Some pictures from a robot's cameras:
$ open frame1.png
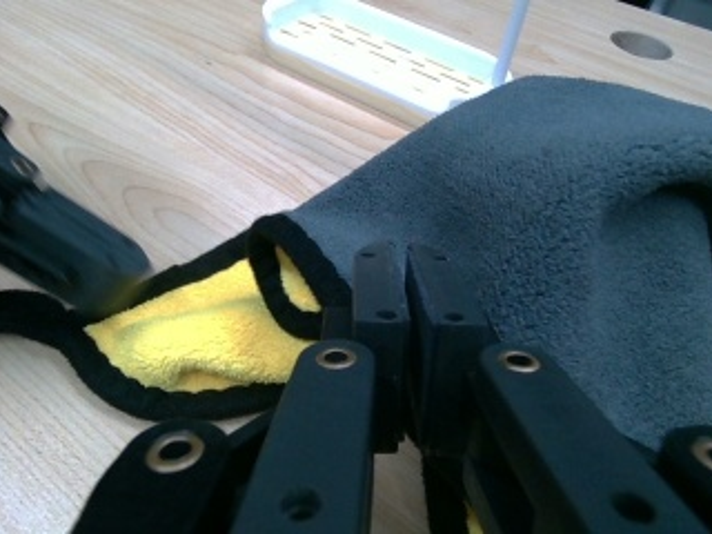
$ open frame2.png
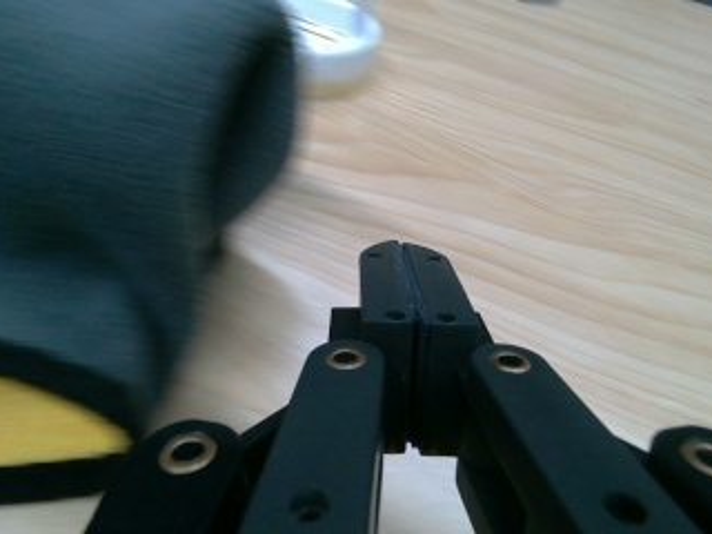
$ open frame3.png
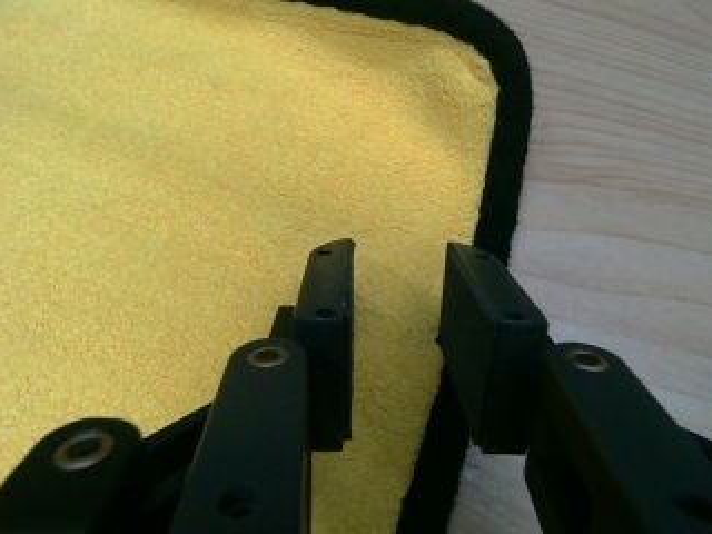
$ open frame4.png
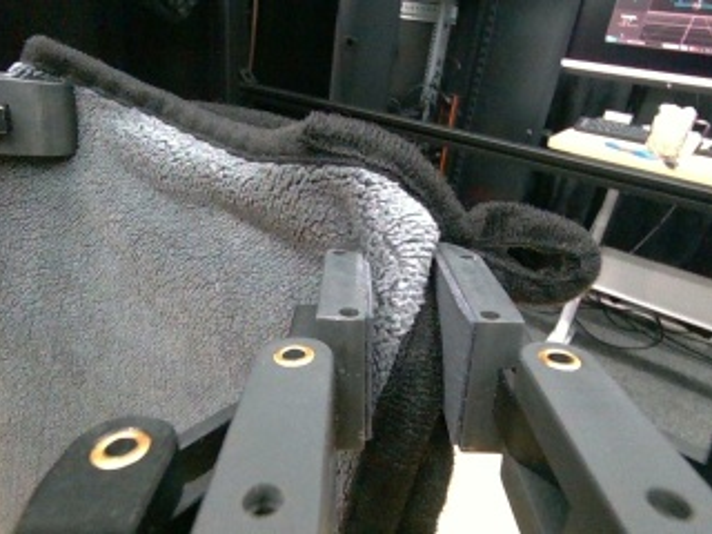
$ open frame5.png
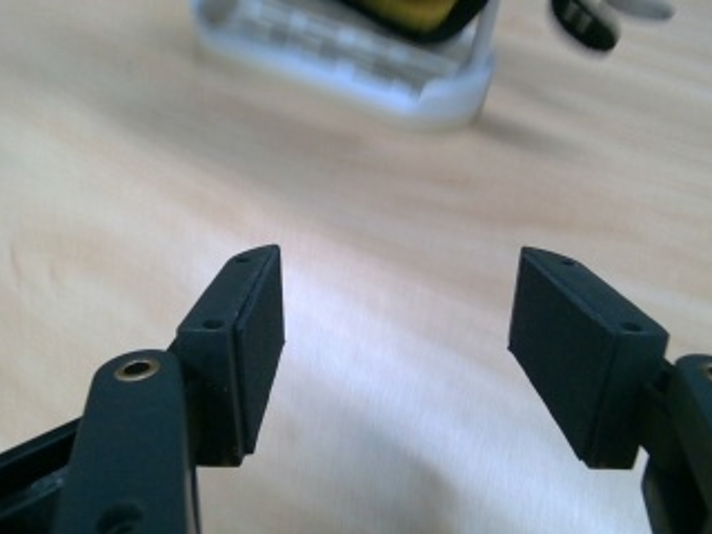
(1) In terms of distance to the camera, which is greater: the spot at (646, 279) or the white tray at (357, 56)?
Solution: The white tray at (357, 56)
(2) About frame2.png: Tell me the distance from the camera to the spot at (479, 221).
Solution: 8.0 inches
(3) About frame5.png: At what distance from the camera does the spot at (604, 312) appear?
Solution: 3.0 inches
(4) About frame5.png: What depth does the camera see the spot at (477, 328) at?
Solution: 6.2 inches
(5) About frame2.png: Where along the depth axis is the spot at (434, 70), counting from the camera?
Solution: 11.0 inches
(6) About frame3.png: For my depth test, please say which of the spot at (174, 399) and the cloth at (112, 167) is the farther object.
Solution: The cloth at (112, 167)
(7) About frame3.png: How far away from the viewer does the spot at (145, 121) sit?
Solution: 5.4 inches
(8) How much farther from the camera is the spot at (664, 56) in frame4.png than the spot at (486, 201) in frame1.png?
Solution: 44.0 inches
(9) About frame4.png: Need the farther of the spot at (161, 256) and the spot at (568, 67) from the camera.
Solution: The spot at (568, 67)
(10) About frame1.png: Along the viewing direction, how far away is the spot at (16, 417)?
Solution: 6.0 inches
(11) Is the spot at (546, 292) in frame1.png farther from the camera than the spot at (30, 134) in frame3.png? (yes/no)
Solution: No
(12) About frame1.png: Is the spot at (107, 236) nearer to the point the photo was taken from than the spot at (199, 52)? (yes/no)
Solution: Yes
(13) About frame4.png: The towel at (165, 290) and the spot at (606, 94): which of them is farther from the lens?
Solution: The spot at (606, 94)
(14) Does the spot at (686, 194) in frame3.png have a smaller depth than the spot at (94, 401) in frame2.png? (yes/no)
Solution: No
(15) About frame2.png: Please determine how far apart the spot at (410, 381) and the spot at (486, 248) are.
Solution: 4.8 inches
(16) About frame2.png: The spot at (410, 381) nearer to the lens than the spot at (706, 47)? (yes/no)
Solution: Yes
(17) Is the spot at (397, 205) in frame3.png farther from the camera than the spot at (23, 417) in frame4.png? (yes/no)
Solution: No
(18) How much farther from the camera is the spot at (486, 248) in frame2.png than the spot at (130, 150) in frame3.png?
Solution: 2.4 inches
